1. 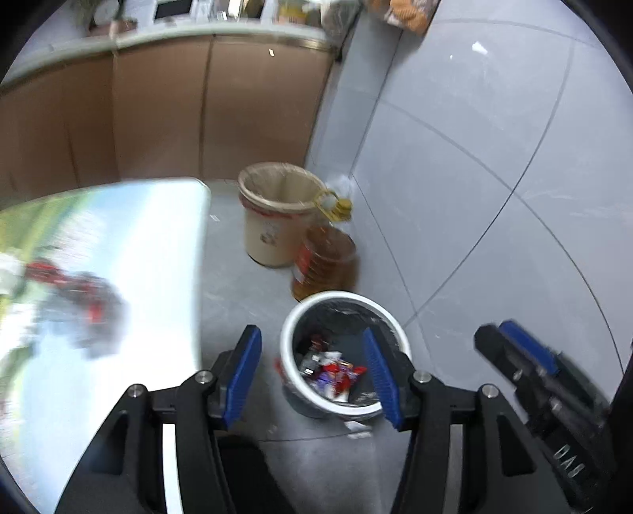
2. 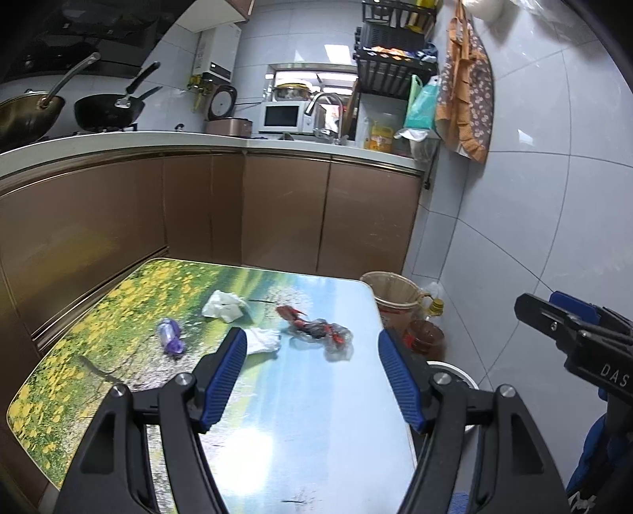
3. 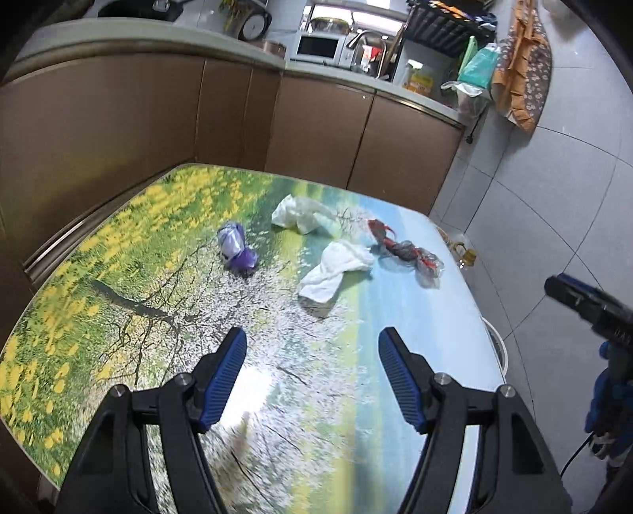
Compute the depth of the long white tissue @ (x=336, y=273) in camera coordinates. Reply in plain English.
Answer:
Seen from the camera, the long white tissue @ (x=336, y=273) lies at a depth of 10.2 in.
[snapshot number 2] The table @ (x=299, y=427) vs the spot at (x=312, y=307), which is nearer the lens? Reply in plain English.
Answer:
In the depth comparison of the table @ (x=299, y=427) and the spot at (x=312, y=307), the closer one is the table @ (x=299, y=427).
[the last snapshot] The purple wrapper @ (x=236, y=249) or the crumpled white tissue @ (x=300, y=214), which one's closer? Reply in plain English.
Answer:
In the comparison between the crumpled white tissue @ (x=300, y=214) and the purple wrapper @ (x=236, y=249), the closer to the camera is the purple wrapper.
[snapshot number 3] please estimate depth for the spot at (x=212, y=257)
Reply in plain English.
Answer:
The spot at (x=212, y=257) appears at a camera distance of 10.6 in.
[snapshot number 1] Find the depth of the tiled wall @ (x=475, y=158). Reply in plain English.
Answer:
Relative to the camera, the tiled wall @ (x=475, y=158) sits at a depth of 12.0 in.
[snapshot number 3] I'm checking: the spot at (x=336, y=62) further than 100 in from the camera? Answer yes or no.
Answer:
No
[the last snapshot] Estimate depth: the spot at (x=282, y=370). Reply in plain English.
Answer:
The range from the camera to the spot at (x=282, y=370) is 7.3 in.
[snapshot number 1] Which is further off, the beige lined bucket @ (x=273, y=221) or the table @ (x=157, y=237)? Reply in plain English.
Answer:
Of the beige lined bucket @ (x=273, y=221) and the table @ (x=157, y=237), the more remote from the camera is the beige lined bucket.
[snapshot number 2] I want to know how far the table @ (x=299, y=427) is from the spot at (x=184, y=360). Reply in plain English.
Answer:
Measured point to point, the table @ (x=299, y=427) and the spot at (x=184, y=360) are 7.5 in apart.
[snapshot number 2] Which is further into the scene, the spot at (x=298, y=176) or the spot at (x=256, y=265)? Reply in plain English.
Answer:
Between the spot at (x=298, y=176) and the spot at (x=256, y=265), the greater distance from the camera belongs to the spot at (x=256, y=265).
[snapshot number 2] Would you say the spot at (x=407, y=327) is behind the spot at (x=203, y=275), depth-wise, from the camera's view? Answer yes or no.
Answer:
Yes
